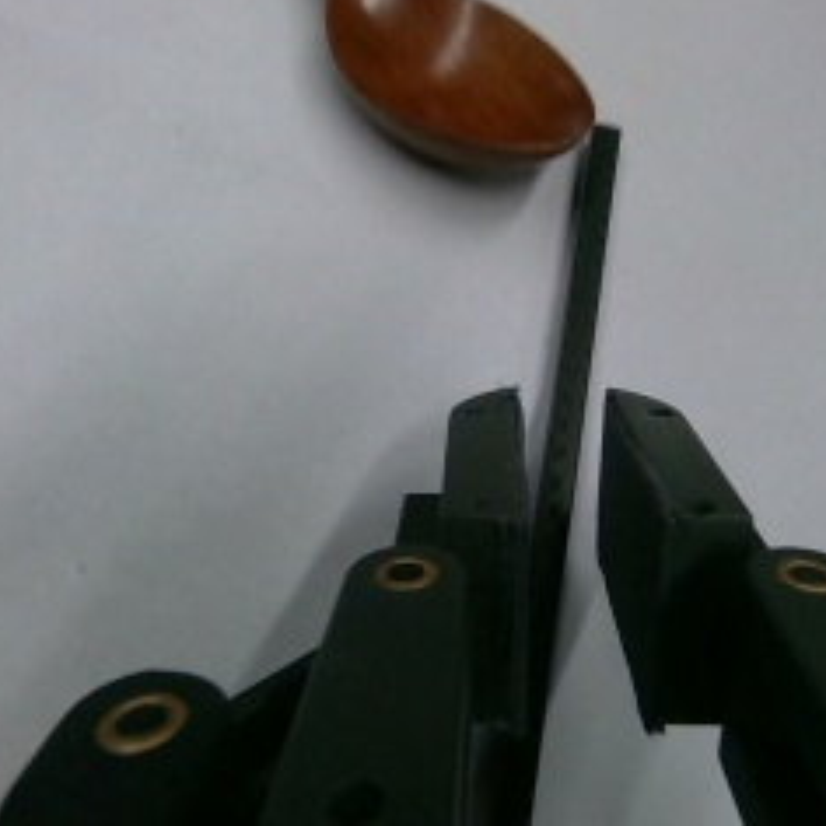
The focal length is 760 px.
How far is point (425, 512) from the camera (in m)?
0.089
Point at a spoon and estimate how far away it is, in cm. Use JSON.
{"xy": [463, 85], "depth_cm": 14.8}
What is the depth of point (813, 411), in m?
0.140
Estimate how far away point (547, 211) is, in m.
0.151
